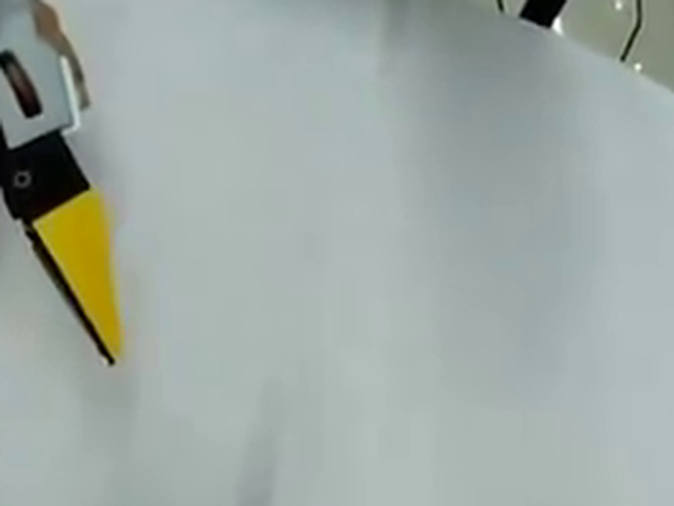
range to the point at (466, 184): 288 millimetres.
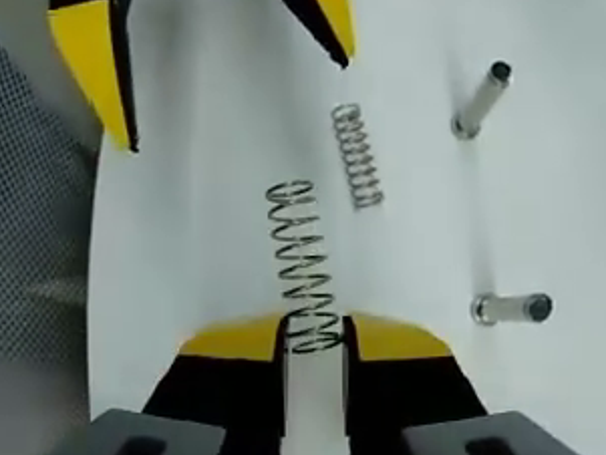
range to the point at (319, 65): 229 millimetres.
